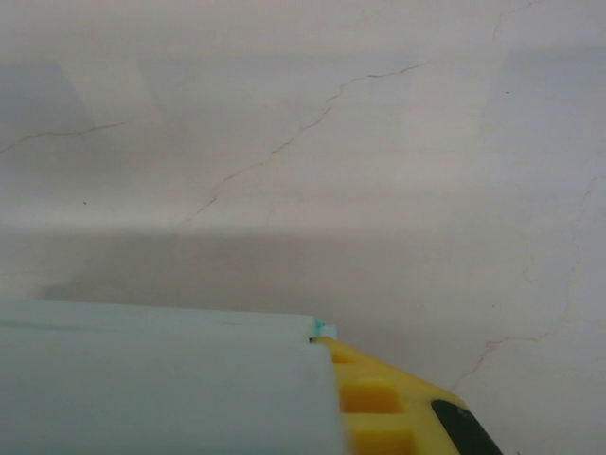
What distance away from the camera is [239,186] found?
0.227m

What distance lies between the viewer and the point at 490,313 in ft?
0.567

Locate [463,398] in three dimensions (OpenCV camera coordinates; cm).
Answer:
(6.7, 7.1, 15.2)

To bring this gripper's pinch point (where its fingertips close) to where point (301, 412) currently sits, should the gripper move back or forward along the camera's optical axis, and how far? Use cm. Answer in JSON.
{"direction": "back", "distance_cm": 3.3}

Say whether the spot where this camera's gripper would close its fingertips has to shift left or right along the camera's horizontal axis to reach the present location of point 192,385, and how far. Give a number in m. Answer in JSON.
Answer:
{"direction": "left", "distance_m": 0.021}

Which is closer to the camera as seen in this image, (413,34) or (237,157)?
(237,157)

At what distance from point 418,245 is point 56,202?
217 mm

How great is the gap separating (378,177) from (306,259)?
71mm

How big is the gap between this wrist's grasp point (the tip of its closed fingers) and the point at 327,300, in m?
0.088

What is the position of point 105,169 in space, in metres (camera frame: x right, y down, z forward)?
(-0.128, -0.038, 0.243)

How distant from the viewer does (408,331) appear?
17.0 centimetres

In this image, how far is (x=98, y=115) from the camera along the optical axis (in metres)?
0.278

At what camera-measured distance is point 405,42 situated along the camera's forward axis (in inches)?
12.36

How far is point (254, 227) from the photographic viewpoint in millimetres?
208

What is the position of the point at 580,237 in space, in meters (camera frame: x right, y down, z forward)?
(0.147, 0.005, 0.194)

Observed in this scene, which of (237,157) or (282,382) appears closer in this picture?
(282,382)

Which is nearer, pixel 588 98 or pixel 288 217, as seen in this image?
pixel 288 217

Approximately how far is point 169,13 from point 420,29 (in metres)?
0.245

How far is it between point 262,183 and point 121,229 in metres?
0.086

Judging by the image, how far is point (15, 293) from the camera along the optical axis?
0.192 m

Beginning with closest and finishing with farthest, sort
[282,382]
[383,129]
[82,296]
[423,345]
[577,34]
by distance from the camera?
[282,382], [423,345], [82,296], [383,129], [577,34]

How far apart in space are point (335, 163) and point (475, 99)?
0.120 m

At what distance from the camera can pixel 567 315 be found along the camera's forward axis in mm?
170

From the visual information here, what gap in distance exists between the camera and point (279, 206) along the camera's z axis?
217mm

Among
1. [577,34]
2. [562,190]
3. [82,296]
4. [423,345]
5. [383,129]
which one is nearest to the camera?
[423,345]

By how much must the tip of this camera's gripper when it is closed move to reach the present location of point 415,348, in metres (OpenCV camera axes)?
(0.049, 0.020, 0.071)

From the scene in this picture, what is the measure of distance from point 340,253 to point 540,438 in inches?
4.42
